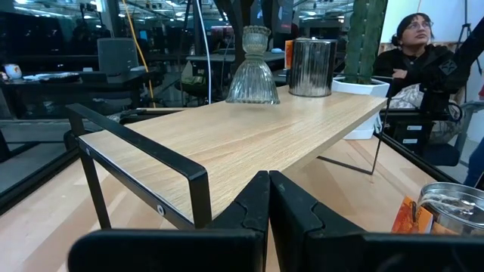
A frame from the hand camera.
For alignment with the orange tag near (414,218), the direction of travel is right.
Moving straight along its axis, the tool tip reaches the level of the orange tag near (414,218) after 112 mm.
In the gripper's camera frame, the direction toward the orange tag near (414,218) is down.
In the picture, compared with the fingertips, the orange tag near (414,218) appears lower.
